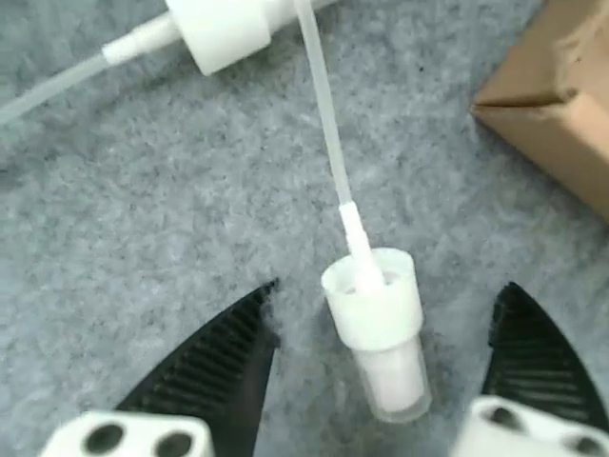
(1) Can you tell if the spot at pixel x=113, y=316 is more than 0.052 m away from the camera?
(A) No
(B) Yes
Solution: (B)
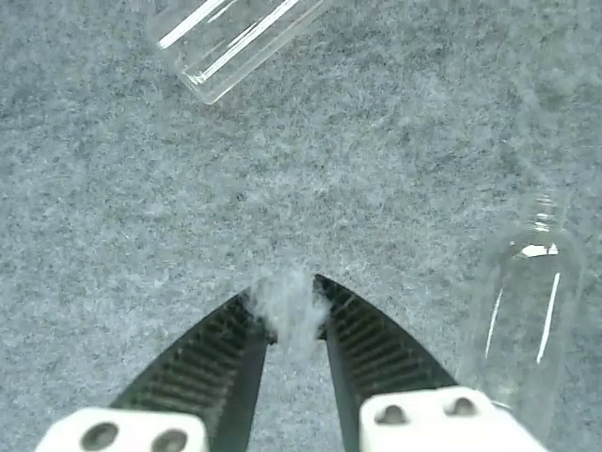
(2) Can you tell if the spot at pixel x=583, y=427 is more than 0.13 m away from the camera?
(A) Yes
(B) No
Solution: (A)
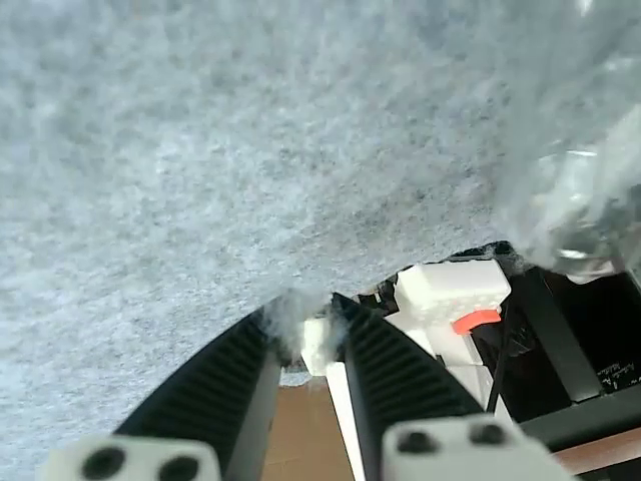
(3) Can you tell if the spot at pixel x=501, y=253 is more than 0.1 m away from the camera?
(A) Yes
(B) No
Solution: (A)
